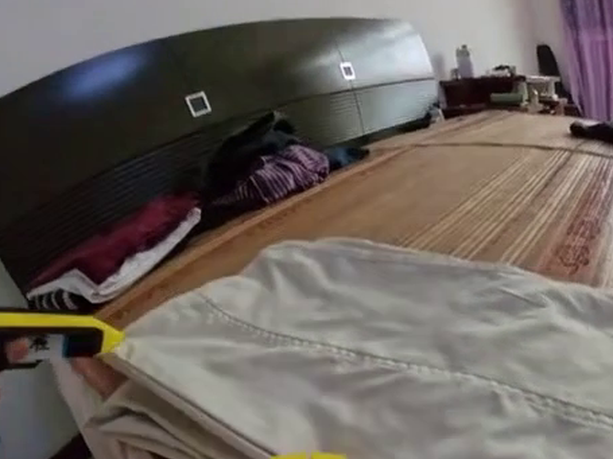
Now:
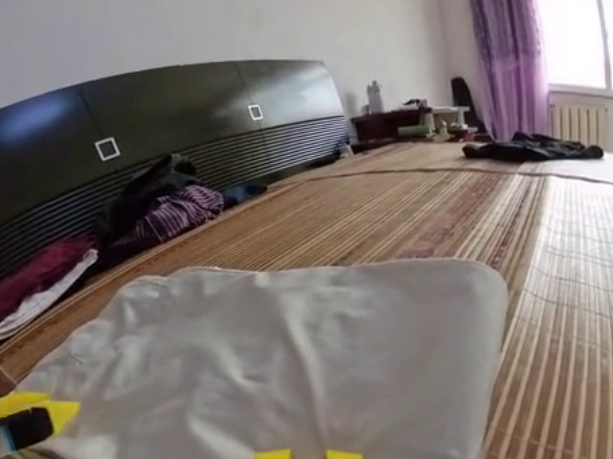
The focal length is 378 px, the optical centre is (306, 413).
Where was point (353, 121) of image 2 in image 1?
[442, 84]
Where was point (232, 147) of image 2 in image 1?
[325, 105]
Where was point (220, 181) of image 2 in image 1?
[316, 140]
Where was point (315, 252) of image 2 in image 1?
[457, 232]
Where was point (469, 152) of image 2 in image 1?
[577, 131]
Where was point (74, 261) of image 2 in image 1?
[178, 221]
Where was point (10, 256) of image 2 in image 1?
[98, 212]
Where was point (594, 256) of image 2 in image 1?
out of view
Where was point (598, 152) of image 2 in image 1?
out of view
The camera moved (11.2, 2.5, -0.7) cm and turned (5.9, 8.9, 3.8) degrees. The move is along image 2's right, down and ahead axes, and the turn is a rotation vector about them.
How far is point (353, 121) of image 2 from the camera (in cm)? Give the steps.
In image 1: (442, 84)
Lens distortion: too large to triangulate
Depth ≈ 193.3 cm
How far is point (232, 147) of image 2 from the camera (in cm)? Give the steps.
In image 1: (325, 105)
Lens distortion: too large to triangulate
Depth ≈ 137.4 cm
